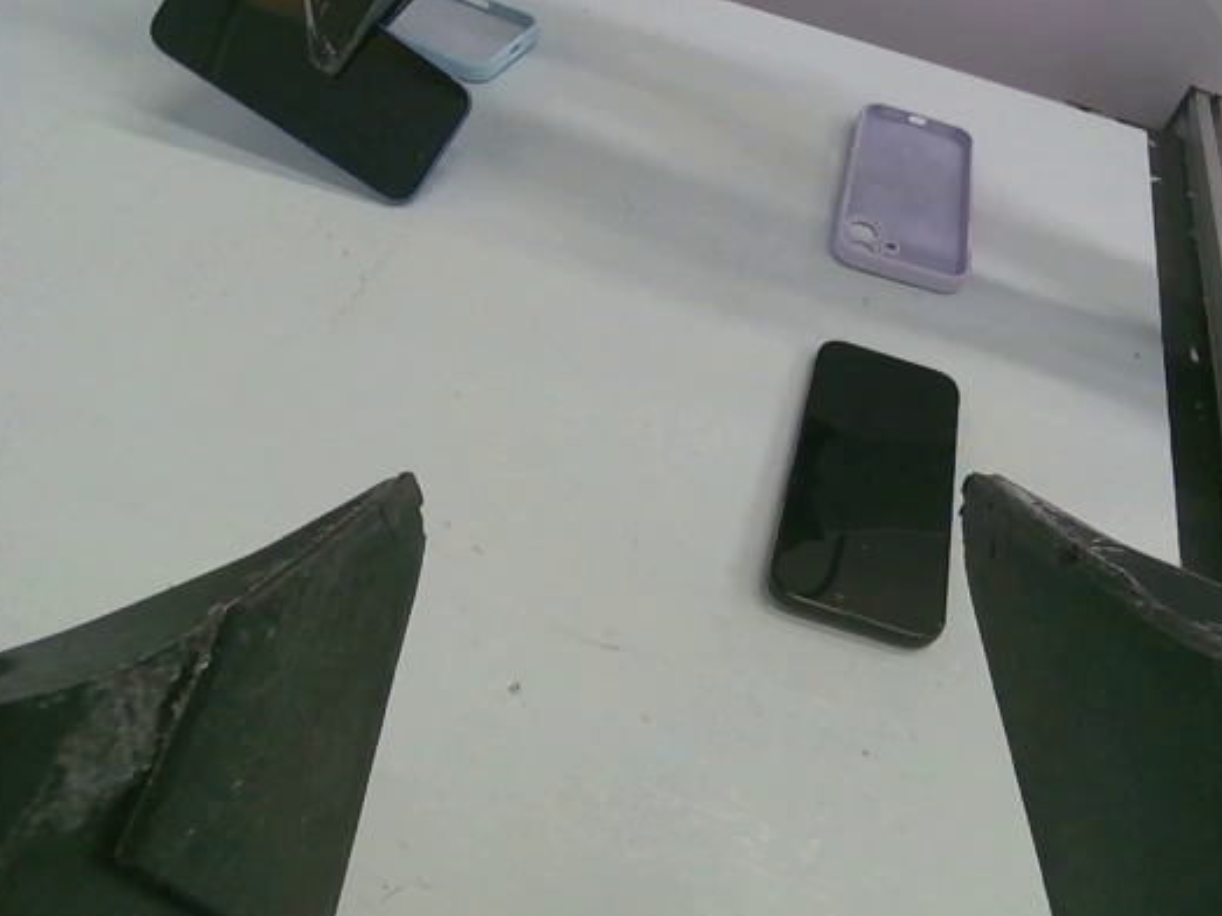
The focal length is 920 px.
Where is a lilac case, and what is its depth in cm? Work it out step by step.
Position in the image: (905, 209)
Opposite edges: (846, 185), (970, 211)
Apparent size = sqrt((970 - 846)^2 + (211 - 185)^2) = 127 px
Real size: about 7.4 cm
Depth = focal length * real size / apparent size = 920 * 7.4 / 127 = 53.6 cm
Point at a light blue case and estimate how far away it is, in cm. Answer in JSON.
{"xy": [473, 33], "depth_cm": 58.1}
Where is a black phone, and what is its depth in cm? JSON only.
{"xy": [868, 510], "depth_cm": 38.2}
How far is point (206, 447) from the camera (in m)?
0.359
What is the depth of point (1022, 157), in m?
0.593
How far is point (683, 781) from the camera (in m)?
0.307
